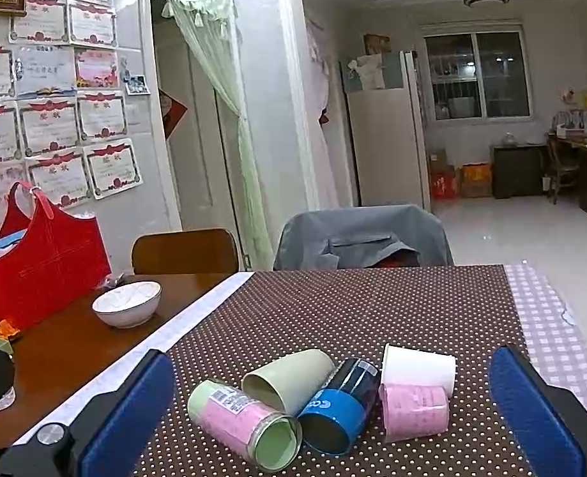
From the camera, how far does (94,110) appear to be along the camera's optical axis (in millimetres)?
1361

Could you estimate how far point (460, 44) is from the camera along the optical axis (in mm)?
4234

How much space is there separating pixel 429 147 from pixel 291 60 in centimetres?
290.4

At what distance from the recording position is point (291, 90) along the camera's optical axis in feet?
8.069

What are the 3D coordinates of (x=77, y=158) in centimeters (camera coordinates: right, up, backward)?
(-80.8, 29.3, -129.2)

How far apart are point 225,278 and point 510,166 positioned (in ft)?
13.686

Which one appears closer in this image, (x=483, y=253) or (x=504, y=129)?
(x=483, y=253)

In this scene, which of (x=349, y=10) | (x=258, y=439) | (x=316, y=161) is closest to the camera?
(x=258, y=439)

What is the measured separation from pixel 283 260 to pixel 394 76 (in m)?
3.055

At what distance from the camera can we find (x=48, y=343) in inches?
30.19

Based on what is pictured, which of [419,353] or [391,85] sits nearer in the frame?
[419,353]

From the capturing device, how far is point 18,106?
3.343 feet

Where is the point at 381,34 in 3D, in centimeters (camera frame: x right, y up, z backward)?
(104.8, 257.6, -440.4)

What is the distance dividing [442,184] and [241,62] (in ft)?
9.742

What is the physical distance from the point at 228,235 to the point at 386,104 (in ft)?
9.855

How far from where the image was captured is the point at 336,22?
3.775 m

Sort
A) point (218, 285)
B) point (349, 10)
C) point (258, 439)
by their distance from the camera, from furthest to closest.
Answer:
point (349, 10)
point (218, 285)
point (258, 439)

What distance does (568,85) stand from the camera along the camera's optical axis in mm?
3784

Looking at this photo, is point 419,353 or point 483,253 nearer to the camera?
point 419,353

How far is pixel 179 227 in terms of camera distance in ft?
6.181

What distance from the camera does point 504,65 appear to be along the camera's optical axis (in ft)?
13.459

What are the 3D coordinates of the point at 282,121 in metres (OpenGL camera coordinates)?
(-0.079, 0.767, -2.524)

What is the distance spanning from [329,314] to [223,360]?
8.51 inches
